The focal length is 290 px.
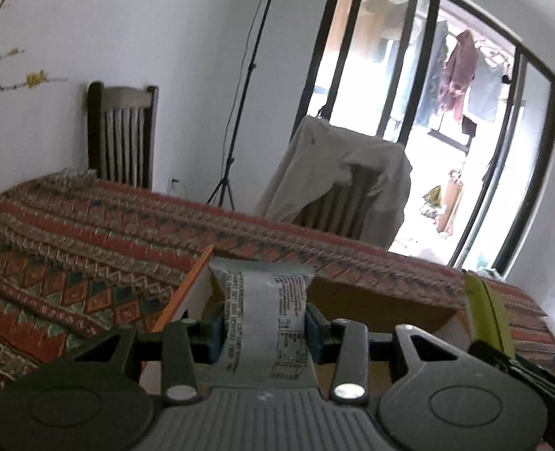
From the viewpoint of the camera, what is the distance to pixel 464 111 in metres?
2.446

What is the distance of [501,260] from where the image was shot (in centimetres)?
218.1

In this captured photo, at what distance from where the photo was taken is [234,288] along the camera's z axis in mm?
127

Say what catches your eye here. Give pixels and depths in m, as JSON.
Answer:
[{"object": "white packet", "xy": [262, 320], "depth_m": 0.123}]

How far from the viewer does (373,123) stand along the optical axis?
1.876 m

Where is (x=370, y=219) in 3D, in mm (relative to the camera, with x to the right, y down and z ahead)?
(377, -28, 1126)

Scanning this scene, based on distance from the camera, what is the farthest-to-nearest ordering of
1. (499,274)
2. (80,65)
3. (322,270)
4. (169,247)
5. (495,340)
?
(499,274), (80,65), (322,270), (169,247), (495,340)

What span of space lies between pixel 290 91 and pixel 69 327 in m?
1.787

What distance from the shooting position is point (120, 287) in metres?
0.300

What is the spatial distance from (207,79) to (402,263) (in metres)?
1.550

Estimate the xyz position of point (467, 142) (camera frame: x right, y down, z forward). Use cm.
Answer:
(263.6, -117.4, 324.1)

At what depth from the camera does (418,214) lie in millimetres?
3549

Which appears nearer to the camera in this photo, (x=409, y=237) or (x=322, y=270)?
(x=322, y=270)

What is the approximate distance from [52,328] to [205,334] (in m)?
0.235

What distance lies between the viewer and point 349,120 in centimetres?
189.7

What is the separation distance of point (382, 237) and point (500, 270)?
6.961ft

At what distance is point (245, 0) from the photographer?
1.407 meters

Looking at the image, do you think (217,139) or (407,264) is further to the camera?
(217,139)
